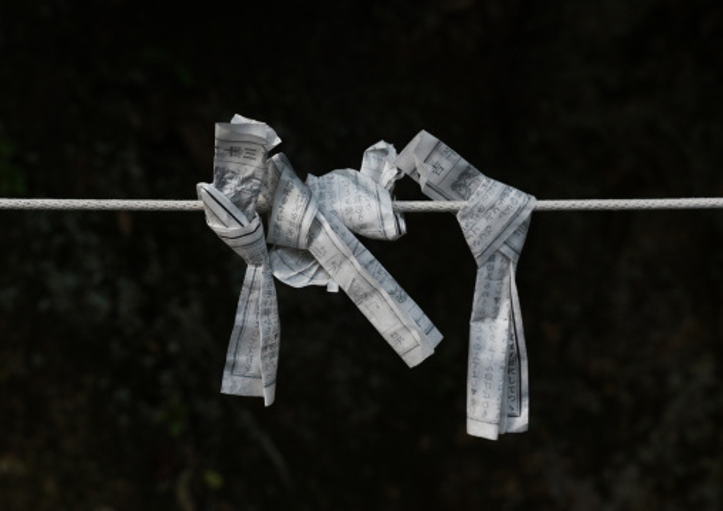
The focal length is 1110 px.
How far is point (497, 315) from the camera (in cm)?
40.7
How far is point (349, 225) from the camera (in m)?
0.401
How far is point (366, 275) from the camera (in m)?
0.393
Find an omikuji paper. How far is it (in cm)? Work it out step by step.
Pixel: (494, 279)
Endpoints: (434, 137), (514, 430)
Span in pixels = √((514 - 434)² + (430 - 137)²) = 304 px
Physical span ≈ 11.0 cm
Distance from the camera = focal length · physical span / span in pixels = 1110 · 11.0 / 304 = 40.2 cm
